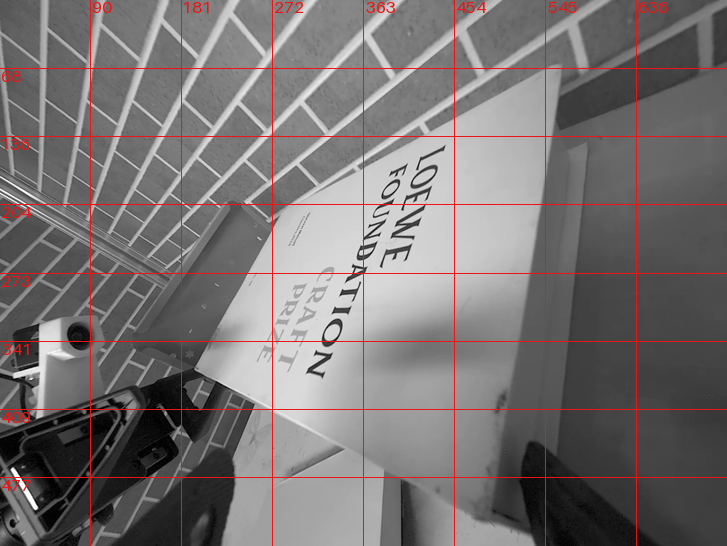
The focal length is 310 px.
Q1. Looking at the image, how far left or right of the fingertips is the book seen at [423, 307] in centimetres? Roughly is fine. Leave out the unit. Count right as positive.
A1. +2

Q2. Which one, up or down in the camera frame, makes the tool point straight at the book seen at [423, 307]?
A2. up

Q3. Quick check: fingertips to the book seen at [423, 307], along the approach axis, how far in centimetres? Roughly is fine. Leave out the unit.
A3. 5

